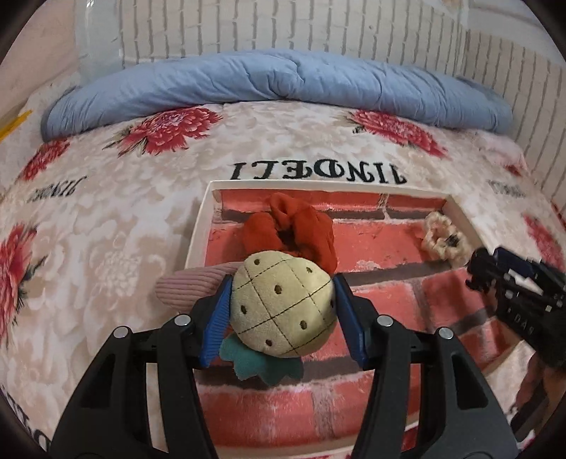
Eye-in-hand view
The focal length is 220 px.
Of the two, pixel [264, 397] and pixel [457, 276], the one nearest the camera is pixel [264, 397].
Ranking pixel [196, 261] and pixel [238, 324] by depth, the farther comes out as pixel [196, 261].
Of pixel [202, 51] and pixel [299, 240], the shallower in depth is pixel [299, 240].
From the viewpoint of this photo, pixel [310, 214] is 17 centimetres away.
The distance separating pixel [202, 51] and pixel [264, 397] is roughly 112 centimetres.
